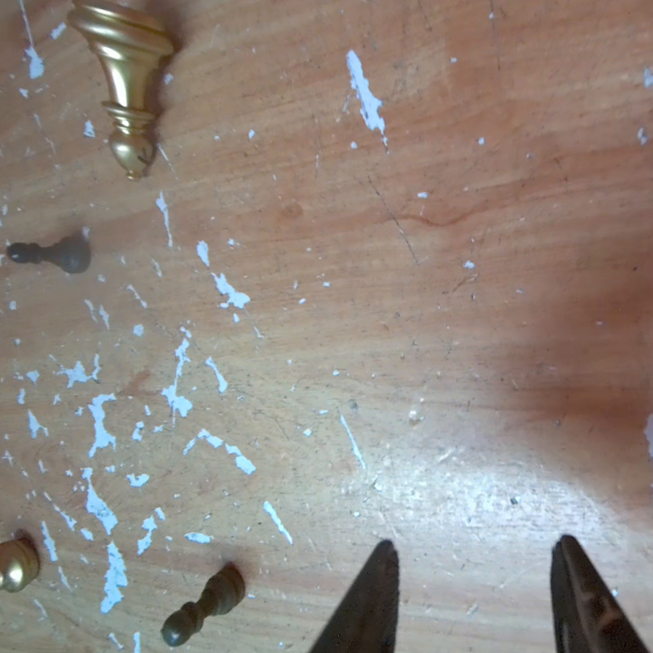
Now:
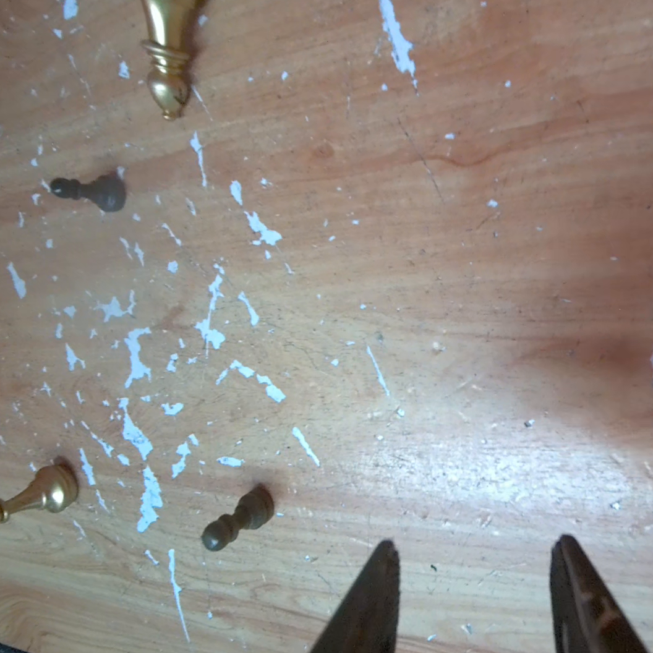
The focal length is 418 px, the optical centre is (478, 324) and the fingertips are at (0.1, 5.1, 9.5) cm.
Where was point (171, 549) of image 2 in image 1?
[137, 632]
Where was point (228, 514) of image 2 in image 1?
[192, 600]
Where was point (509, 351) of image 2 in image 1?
[492, 421]
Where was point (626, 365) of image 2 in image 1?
[617, 437]
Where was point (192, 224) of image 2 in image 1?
[157, 285]
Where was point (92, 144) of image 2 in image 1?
[57, 204]
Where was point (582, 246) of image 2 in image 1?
[565, 310]
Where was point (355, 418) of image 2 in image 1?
[330, 492]
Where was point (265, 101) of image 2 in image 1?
[232, 159]
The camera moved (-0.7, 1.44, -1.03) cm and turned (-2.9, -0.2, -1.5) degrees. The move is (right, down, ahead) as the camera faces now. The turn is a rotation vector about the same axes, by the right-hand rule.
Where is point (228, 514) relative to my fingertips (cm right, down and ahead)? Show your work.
Match in image 1: (192, 600)
Lens distortion: small
Without the rotation = (192, 600) rotated by (2.9, 0.2, 1.5) degrees = (196, 563)
Parallax in y = 563 - 514 = 49 px
Pixels from centre = 563 - 324 = 239 px
Depth = (focal length * move down - pixels from centre * move ahead) / parallax = (418 * 1.44 - 239 * (-1.03)) / 49 = (601.92 - (-246.17)) / 49 = 848.09 / 49 = 17.3 cm
Right of the camera ≈ -10.4 cm
Down from the camera ≈ 7.4 cm
Offset = (right, down, depth) - fingertips = (-10.4, 7.4, 17.3) - (0.1, 5.1, 9.5) = (-10.5, 2.3, 7.8) cm
Is that point where the fingertips would close? no
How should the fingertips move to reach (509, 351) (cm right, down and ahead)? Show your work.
Match in image 1: (492, 421)
Lens distortion: small, but non-square pixels can throw off triangulation
Depth by eye ≈ 15.2 cm
Right of the camera = (x - centre x) * depth / focal length = (509 - 478) * 15.2 / 418 = 1.1 cm
Down from the camera = (y - centre y) * depth / focal length = (351 - 324) * 15.2 / 418 = 1.0 cm
Offset = (right, down, depth) - fingertips = (1.1, 1.0, 15.2) - (0.1, 5.1, 9.5) = (1.0, -4.1, 5.7) cm
Is that point where the fingertips would close? no
